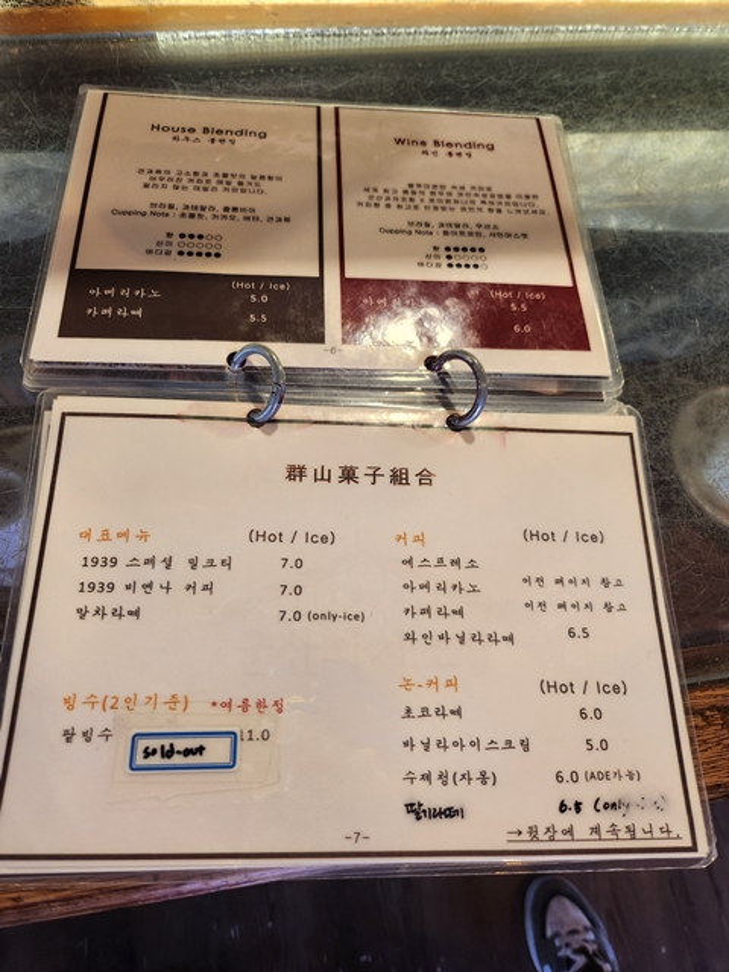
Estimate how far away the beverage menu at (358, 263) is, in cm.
27.5
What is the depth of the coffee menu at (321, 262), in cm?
27.5
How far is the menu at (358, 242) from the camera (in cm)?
27.5
